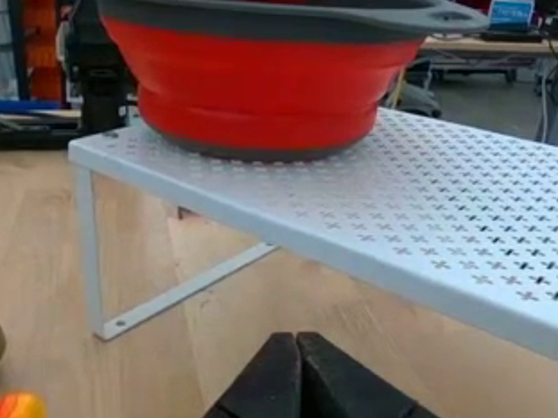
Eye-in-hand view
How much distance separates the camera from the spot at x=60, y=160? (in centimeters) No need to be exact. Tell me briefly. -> Maybe 68 cm.
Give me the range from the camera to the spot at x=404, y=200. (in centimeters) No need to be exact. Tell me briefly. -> Estimated at 28 cm.
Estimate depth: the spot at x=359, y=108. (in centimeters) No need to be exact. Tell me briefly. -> That's 30 cm.
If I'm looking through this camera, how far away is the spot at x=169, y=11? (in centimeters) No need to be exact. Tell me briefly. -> It's roughly 25 cm from the lens.
